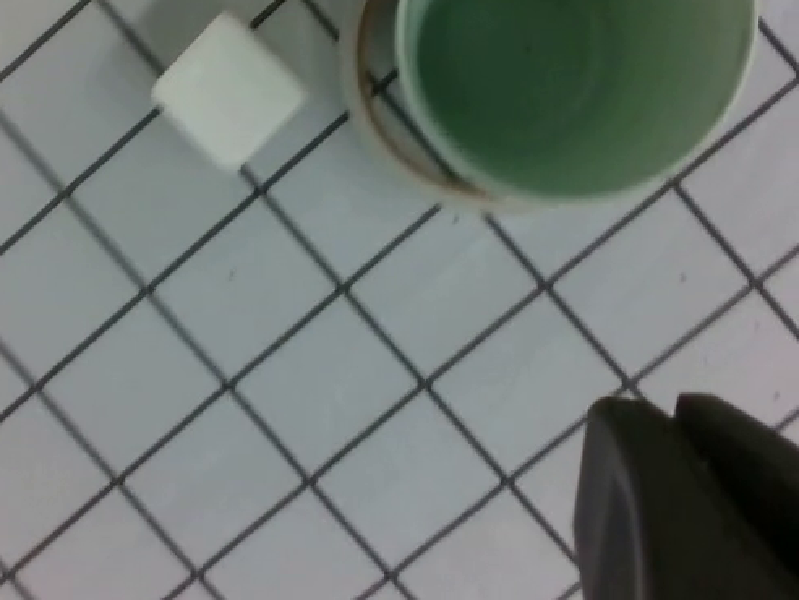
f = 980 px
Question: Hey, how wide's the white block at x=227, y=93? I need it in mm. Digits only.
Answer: 35

